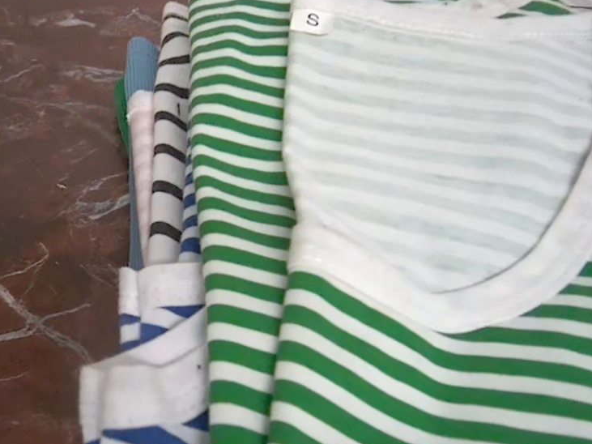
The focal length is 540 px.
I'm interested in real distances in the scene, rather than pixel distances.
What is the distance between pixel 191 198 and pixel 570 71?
0.144m

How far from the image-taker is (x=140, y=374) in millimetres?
123

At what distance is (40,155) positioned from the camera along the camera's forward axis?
0.797ft

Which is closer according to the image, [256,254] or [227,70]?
[256,254]

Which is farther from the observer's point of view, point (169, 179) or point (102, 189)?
point (102, 189)

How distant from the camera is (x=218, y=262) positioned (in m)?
0.146

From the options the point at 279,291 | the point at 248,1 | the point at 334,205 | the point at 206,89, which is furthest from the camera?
the point at 248,1

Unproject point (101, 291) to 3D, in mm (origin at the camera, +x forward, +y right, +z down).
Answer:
(202, -74, 25)

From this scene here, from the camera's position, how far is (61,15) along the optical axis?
0.324 m

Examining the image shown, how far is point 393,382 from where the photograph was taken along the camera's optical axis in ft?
0.471

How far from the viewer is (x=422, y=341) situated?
0.157 metres

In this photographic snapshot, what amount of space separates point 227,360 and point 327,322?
0.027m

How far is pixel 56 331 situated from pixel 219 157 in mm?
85

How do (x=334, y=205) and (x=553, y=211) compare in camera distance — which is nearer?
(x=334, y=205)

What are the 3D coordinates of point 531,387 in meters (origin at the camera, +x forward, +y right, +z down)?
(0.157, 0.054, 0.039)

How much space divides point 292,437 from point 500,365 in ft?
0.212

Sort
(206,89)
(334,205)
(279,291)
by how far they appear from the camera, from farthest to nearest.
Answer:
(206,89), (334,205), (279,291)

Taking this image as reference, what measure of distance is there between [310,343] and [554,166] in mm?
111

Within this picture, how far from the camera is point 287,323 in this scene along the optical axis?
0.136 meters

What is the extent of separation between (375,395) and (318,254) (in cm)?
3.6

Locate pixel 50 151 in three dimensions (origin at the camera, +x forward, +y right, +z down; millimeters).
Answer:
(247, -116, -33)

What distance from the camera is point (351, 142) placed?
0.192 metres

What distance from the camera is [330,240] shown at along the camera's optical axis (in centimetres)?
15.7
